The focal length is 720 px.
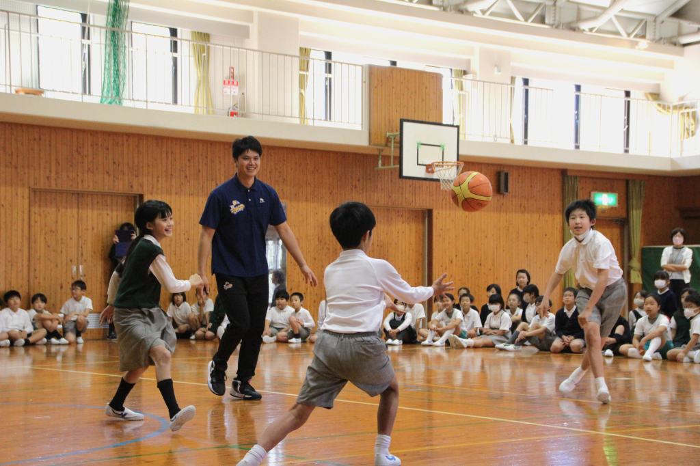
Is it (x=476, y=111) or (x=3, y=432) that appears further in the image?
(x=476, y=111)

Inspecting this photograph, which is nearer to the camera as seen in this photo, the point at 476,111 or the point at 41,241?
the point at 41,241

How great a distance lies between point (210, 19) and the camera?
1466cm

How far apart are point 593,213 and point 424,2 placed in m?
11.8

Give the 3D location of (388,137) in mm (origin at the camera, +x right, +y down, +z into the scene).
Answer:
(741, -1829, 13805)

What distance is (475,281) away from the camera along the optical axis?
51.0 ft

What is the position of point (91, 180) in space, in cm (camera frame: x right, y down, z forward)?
(-444, -90, 1236)

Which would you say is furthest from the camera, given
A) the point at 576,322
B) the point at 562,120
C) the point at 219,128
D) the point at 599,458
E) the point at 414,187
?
the point at 562,120

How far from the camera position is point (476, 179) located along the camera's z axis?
35.6ft

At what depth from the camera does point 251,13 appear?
1477cm

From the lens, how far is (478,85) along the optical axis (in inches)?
656

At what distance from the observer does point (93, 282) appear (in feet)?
41.2

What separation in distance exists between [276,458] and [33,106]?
938 centimetres

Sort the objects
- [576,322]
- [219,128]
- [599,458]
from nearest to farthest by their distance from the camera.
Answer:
1. [599,458]
2. [576,322]
3. [219,128]

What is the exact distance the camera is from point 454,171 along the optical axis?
44.2ft

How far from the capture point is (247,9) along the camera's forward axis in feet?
48.2

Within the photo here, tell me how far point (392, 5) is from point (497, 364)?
964 cm

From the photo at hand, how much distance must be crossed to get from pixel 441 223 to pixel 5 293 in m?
8.47

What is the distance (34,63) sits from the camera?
1312cm

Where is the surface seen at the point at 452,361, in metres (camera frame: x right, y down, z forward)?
(1.27, 1.60, 8.93)

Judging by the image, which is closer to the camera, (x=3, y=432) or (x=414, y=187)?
(x=3, y=432)

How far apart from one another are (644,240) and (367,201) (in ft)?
24.1

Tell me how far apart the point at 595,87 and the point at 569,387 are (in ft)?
48.2
